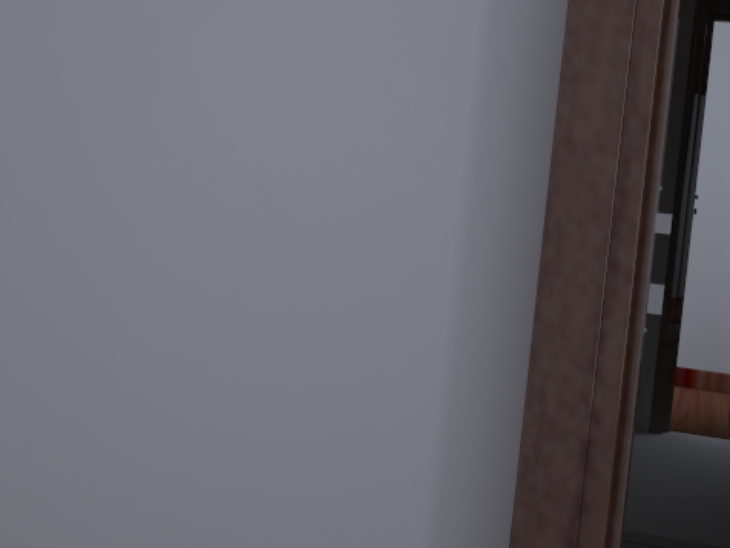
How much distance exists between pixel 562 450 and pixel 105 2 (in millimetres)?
608

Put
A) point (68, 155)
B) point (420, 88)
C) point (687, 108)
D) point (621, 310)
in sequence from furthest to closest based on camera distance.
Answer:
point (687, 108) → point (68, 155) → point (420, 88) → point (621, 310)

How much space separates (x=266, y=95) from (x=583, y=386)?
400 mm

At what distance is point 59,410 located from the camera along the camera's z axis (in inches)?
53.2

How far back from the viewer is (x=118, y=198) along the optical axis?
4.34 ft

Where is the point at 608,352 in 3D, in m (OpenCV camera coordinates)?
(0.21, 0.07, 1.17)

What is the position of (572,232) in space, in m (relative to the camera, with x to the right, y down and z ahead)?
(0.18, -0.04, 1.17)

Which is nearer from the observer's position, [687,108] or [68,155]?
[68,155]

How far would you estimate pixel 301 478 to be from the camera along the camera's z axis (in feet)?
4.25

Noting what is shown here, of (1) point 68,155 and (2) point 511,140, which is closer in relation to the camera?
(2) point 511,140

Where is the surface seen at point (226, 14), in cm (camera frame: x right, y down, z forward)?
(-13, -25, 129)

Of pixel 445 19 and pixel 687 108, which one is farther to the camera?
pixel 687 108

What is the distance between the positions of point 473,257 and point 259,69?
0.27 metres

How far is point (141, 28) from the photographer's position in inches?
51.5

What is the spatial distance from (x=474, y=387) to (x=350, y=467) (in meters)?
0.14

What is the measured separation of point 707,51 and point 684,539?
1341mm

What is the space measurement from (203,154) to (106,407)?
266 mm

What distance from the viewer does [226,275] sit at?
1.30 metres

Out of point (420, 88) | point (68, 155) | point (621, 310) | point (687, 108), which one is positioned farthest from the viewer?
point (687, 108)

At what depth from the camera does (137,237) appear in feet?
4.33

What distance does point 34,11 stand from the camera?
1.33m

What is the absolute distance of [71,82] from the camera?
1.33 meters

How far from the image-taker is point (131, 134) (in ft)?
4.32
